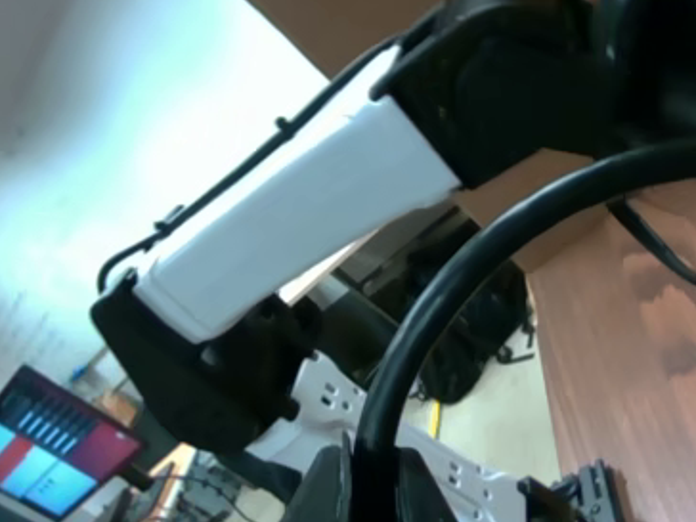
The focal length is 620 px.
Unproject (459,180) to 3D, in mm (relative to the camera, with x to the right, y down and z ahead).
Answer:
(45, -32, 247)

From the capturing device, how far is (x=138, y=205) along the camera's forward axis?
111.25 inches

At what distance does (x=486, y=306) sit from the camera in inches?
91.18

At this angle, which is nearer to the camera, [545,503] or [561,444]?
[545,503]

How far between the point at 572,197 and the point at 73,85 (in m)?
2.819

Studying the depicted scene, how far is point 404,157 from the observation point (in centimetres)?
24.8

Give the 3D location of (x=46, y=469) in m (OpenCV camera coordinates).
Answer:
(-0.918, 0.637, 1.935)

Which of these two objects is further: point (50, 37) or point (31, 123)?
point (31, 123)

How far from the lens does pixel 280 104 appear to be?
2.481 metres

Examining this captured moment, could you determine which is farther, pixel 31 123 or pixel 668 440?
pixel 31 123

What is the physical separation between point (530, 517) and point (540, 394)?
5.246ft

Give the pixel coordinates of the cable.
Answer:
(509, 232)

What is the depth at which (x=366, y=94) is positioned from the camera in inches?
9.57

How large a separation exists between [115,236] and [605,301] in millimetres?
2586

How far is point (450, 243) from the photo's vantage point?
7.692 feet

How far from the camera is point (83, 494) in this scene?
78.40 inches

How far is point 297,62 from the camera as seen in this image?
2.387 metres

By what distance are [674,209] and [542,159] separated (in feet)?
0.597
